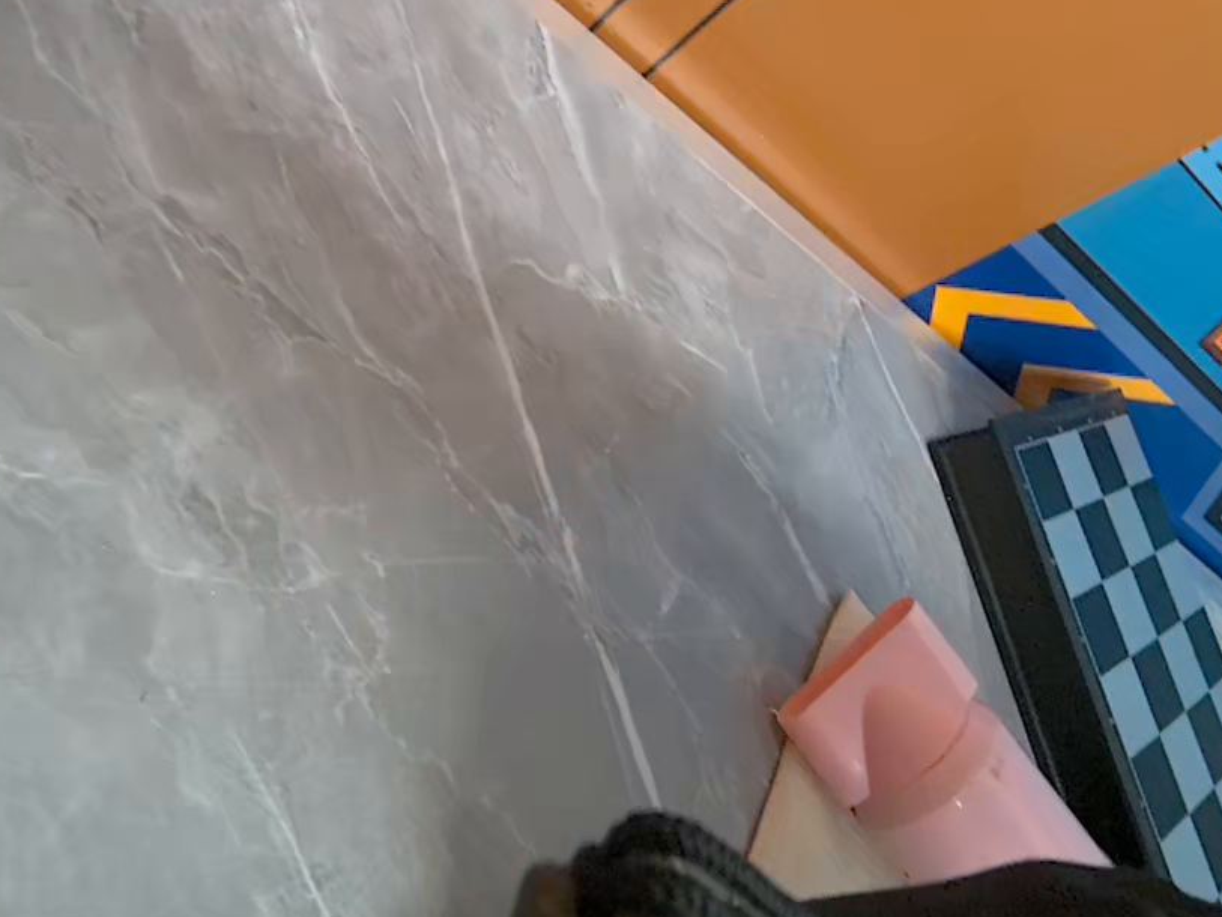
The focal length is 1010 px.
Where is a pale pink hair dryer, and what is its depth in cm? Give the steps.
Location: (907, 746)
Endpoints: (869, 833), (1008, 729)
Size in the image = √((1008 − 869)² + (833 − 729)²) = 174 px
True size ≈ 6.2 cm
Distance from the camera = focal length × true size ÷ size in the image = 1010 × 6.2 ÷ 174 = 36.0 cm
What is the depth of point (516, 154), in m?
0.412
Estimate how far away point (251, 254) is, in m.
0.324
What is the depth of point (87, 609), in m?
0.262
